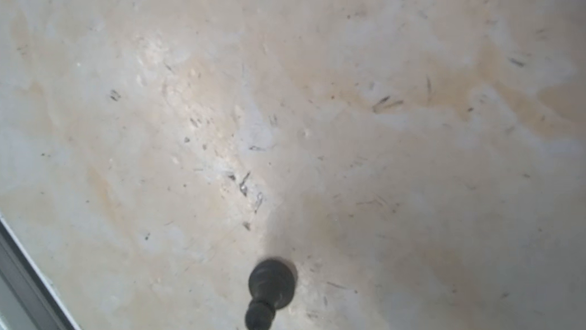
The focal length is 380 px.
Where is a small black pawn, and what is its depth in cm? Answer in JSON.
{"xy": [273, 282], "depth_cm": 11.8}
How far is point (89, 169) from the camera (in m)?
0.136
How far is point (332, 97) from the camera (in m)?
0.109
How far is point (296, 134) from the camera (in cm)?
11.4
